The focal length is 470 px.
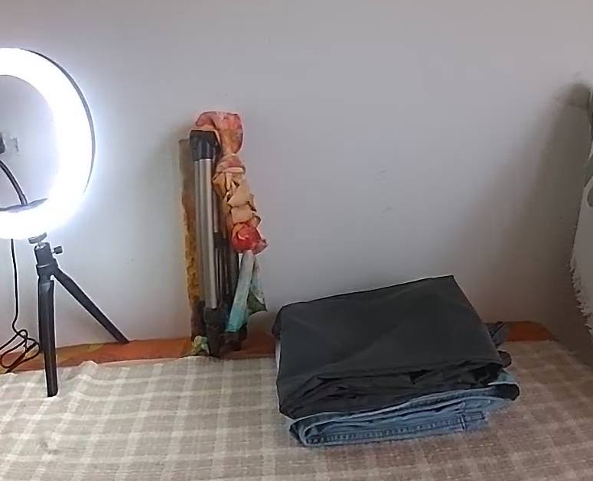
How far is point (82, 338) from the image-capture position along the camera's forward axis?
673 mm

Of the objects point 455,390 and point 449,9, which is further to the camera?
point 449,9

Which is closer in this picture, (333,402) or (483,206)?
(333,402)

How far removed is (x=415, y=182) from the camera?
0.65 meters

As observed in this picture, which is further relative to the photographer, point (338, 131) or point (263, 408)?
point (338, 131)

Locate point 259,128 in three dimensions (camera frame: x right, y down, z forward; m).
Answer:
(-0.049, -0.151, 0.619)

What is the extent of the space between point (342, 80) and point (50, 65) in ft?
1.18

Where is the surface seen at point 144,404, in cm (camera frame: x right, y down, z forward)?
(-17.7, 18.3, 50.7)

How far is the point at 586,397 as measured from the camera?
0.48m

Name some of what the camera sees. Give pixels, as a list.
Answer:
- lit ring light (12, 141)

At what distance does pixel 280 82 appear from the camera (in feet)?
1.99

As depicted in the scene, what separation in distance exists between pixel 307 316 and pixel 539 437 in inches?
11.83

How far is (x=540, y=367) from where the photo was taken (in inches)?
22.09

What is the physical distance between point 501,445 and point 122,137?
1.939ft

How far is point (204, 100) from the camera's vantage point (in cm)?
60.5

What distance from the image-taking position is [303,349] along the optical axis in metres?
0.50

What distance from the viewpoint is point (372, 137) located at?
2.073ft

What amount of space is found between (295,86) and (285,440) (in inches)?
17.16
